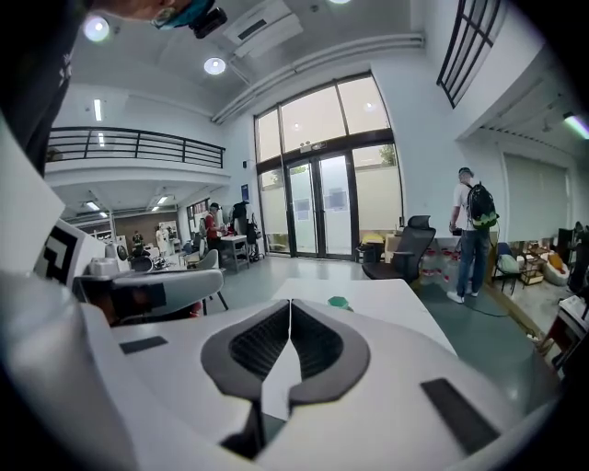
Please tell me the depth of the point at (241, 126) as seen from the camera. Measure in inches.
140.8 inches
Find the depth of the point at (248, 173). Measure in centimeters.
366.9 centimeters
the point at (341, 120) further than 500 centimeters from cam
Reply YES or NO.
NO
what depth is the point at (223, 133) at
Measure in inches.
155.6 inches
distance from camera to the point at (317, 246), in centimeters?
330.8 centimeters
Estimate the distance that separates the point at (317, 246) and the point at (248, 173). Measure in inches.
107.6 inches
